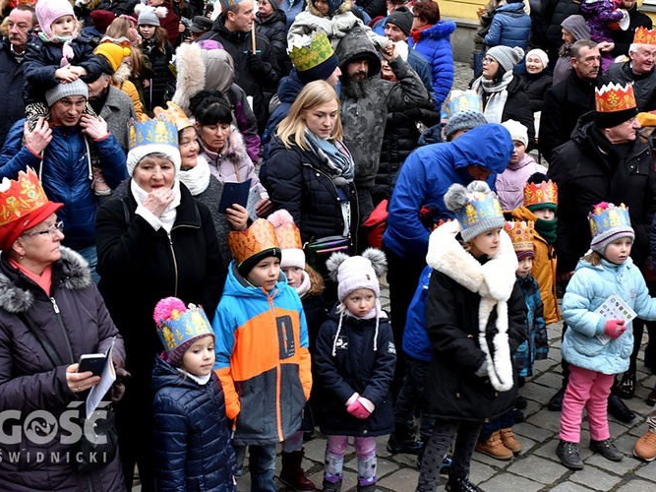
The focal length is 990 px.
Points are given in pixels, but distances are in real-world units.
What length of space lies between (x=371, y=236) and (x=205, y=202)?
144 cm

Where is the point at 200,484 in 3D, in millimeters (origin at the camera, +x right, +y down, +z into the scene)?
(-619, 1156, 4803)

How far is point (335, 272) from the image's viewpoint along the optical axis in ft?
19.4

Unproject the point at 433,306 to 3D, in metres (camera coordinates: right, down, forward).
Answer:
(0.59, 0.34, 5.55)

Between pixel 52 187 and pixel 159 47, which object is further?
pixel 159 47

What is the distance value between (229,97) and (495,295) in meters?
2.80

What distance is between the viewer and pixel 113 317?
5.15 metres

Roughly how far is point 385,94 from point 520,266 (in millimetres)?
1645

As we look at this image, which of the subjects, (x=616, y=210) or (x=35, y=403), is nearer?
(x=35, y=403)

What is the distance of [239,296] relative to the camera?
5.25 metres

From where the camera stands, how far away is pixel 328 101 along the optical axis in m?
6.09

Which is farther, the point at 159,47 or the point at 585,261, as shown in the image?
the point at 159,47

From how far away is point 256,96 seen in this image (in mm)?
10271

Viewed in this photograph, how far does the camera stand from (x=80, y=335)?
14.0 ft

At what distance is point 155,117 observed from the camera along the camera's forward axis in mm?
5391

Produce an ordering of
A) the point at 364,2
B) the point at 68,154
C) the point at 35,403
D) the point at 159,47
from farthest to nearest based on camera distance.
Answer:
the point at 364,2 > the point at 159,47 > the point at 68,154 > the point at 35,403

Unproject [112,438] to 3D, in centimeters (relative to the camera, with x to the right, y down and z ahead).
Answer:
(-94, 84, 432)

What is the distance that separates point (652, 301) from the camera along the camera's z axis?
21.4ft

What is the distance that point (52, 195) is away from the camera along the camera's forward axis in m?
6.15

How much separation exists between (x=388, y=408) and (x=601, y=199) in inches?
96.2

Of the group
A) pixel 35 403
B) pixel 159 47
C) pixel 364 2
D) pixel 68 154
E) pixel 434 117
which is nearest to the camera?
pixel 35 403

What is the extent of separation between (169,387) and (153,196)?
926 mm

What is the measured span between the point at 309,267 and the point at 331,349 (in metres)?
0.63
